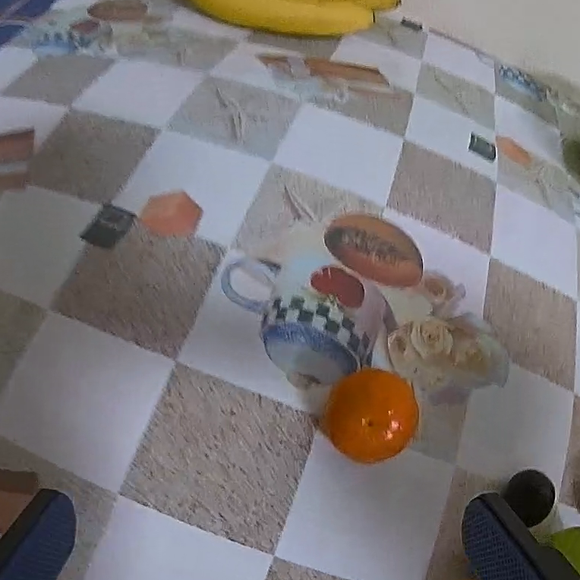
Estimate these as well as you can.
1. Can I get the width of the small orange at pixel (372, 412), in inches?
around 1.5 inches
2. Compute the depth of the small orange at pixel (372, 412) in camera coordinates. I need it in inches.
around 6.7 inches
